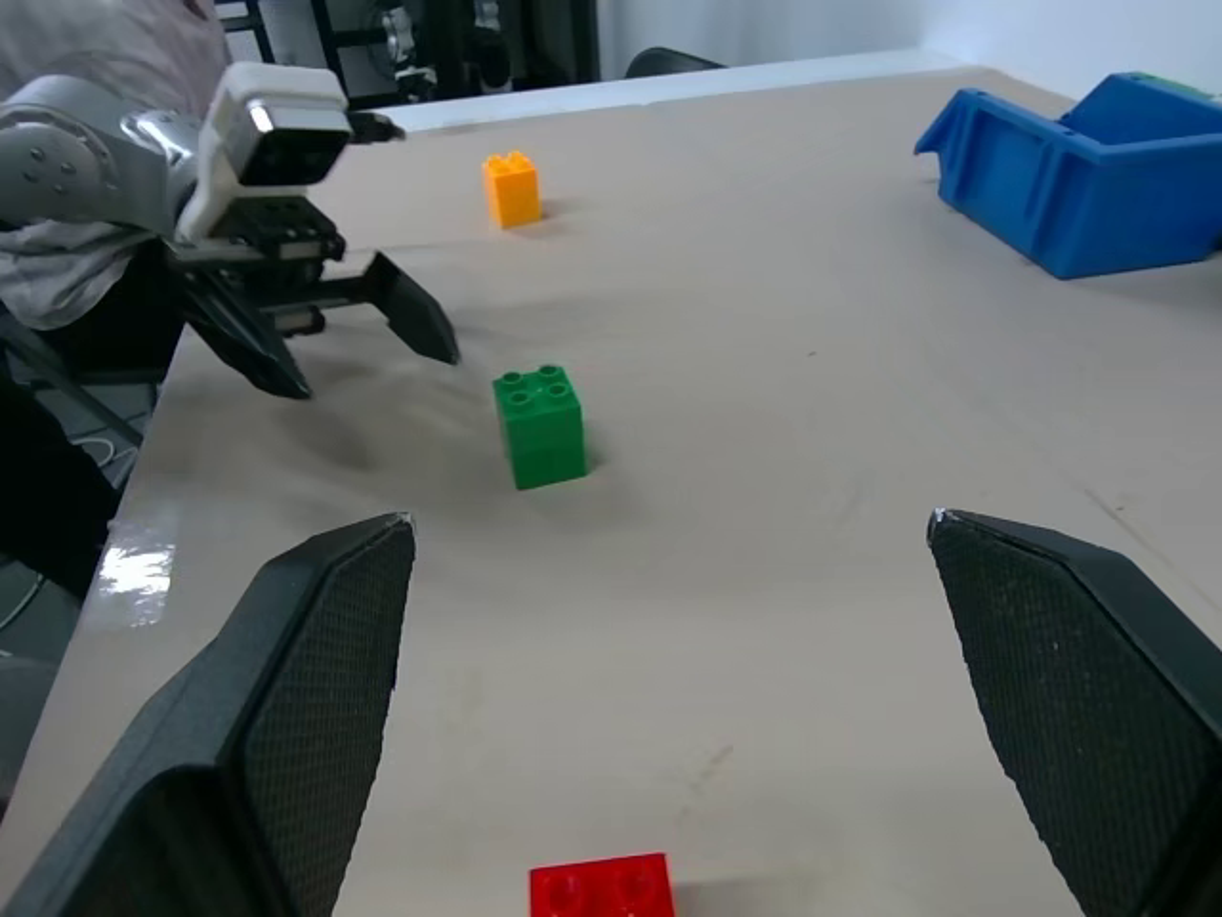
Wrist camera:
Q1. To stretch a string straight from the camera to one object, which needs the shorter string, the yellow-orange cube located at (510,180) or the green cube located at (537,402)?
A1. the green cube

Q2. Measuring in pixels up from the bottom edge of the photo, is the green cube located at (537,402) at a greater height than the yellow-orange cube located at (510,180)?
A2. no

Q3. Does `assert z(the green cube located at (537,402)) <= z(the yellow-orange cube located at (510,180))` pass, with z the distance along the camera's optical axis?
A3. yes

